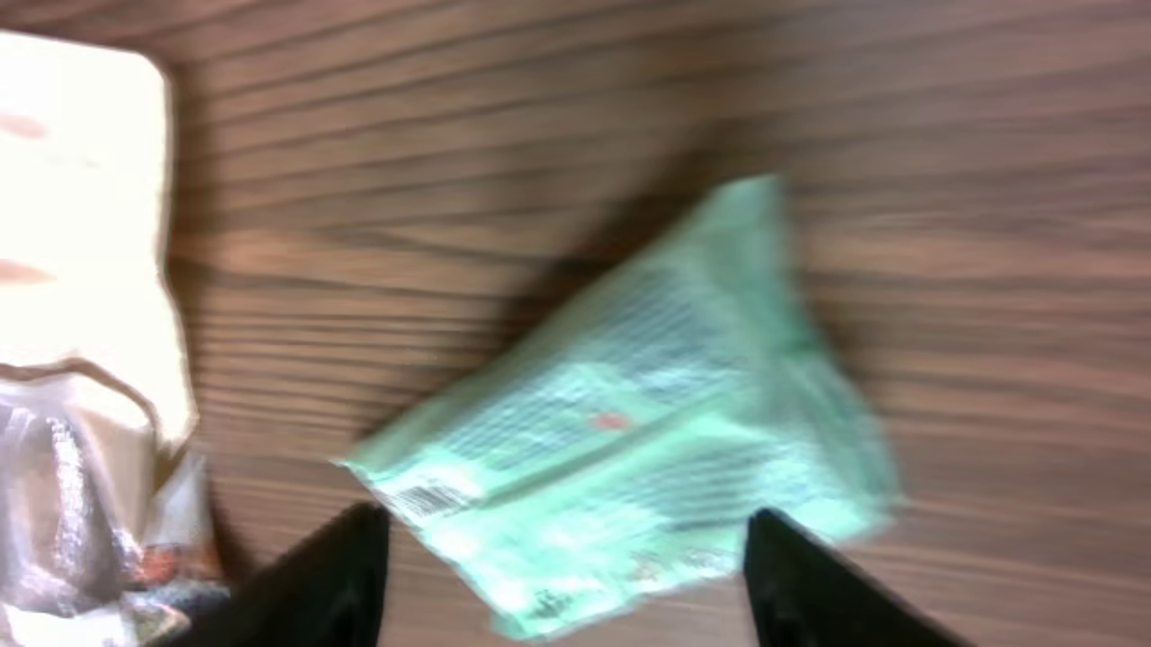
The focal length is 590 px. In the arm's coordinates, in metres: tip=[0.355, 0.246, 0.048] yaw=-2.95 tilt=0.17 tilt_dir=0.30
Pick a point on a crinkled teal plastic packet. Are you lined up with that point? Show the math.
Crinkled teal plastic packet: at (669, 416)
Going straight down, the gripper lands at: (595, 424)
Gap right in the picture ~ 0.015 m
Gap up in the picture ~ 0.005 m
Picture right, in the arm's axes = (cos(yaw), sin(yaw)) = (cos(-2.95), sin(-2.95)) = (-0.982, -0.190)
Picture up, in the arm's axes = (-sin(yaw), cos(yaw)) = (0.190, -0.982)
Move = gap right * picture right + gap up * picture up = 0.015 * (-0.982, -0.190) + 0.005 * (0.190, -0.982) = (-0.014, -0.008) m
Target = tip + move = (0.355, 0.246) + (-0.014, -0.008) = (0.341, 0.238) m
Length of the move = sqrt((-0.014)**2 + (-0.008)**2) = 0.016 m
Lined up (within 0.02 m)? 0.016 < 0.02, so yes
